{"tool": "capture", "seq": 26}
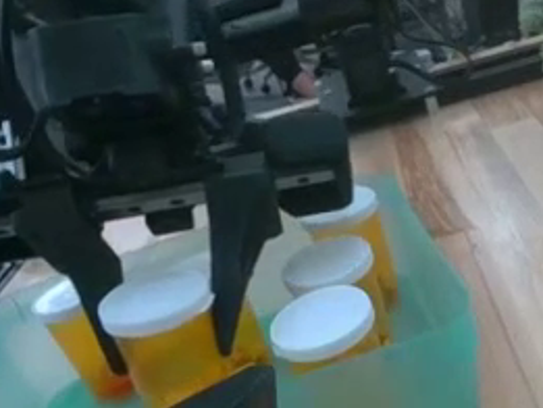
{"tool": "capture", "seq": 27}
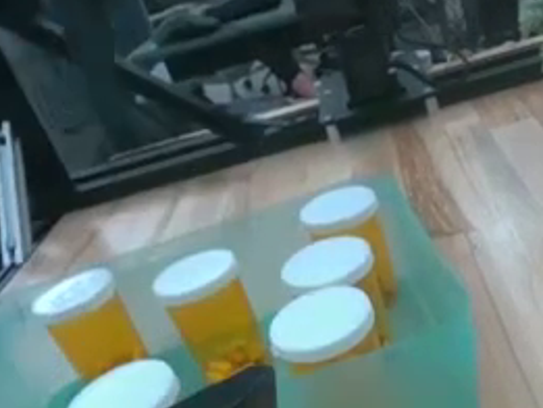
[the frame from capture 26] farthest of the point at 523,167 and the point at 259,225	The point at 523,167.
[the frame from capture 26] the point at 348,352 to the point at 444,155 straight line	35.5 centimeters.
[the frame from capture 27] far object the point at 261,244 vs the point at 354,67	The point at 354,67.
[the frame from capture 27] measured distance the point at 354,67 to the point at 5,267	38.7 centimeters.
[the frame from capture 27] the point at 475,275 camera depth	39.4 centimeters.
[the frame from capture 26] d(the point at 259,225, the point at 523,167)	28.6 centimeters.
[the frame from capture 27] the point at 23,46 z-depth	74.8 centimeters.
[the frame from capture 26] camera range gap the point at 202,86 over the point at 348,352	5.6 centimeters.
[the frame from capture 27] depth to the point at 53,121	77.6 centimeters.
